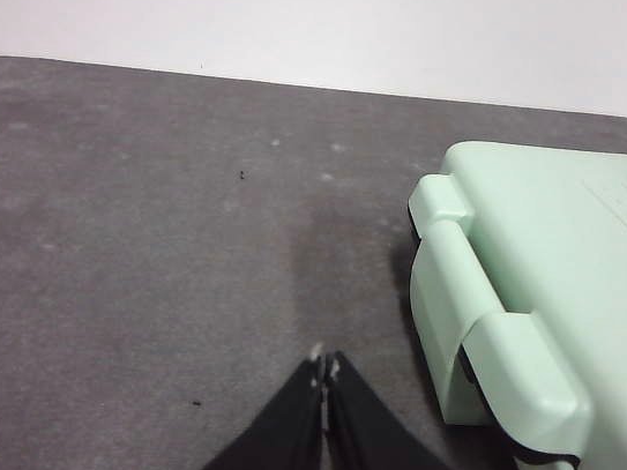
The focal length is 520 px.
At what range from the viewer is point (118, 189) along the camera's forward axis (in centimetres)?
41.4

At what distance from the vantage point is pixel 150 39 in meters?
0.654

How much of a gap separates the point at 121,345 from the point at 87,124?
31.1cm

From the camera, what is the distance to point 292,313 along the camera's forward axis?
1.031ft

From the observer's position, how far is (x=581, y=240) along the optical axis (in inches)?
9.65

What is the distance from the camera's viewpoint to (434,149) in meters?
0.561

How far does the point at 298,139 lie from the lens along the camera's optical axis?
21.43 inches

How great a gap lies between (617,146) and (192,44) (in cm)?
53.3

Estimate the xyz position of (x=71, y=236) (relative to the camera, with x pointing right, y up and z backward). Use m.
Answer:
(-0.162, -0.001, -0.356)

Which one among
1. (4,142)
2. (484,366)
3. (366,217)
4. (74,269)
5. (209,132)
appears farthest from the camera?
(209,132)

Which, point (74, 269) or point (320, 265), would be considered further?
point (320, 265)

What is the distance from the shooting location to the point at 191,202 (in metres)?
0.411

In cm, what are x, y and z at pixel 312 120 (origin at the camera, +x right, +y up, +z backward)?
(-0.1, 13.0, -59.6)

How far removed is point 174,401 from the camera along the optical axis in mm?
252

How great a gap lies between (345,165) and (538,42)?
359mm

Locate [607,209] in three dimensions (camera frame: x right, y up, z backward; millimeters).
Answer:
(156, 13, -276)

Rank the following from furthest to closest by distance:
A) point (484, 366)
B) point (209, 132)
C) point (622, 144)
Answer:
point (622, 144)
point (209, 132)
point (484, 366)

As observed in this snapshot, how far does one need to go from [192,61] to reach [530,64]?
0.437 metres

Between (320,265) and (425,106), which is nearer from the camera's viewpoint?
(320,265)

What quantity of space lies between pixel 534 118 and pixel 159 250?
0.545 meters

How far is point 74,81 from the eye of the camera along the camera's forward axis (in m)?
0.614

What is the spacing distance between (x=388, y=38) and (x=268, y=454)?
65.8cm

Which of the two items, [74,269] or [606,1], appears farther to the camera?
[606,1]
